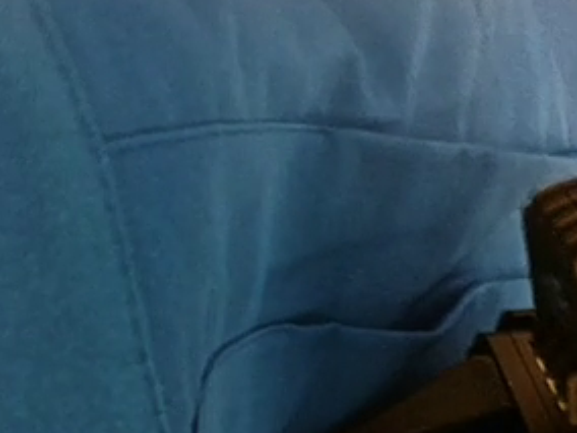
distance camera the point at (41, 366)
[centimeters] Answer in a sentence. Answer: The estimated depth of the point at (41, 366) from the camera is 9.7cm.
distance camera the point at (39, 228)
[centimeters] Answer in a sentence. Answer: The estimated depth of the point at (39, 228) from the camera is 9.7cm.
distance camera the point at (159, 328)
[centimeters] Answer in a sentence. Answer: The estimated depth of the point at (159, 328) from the camera is 12.6cm.
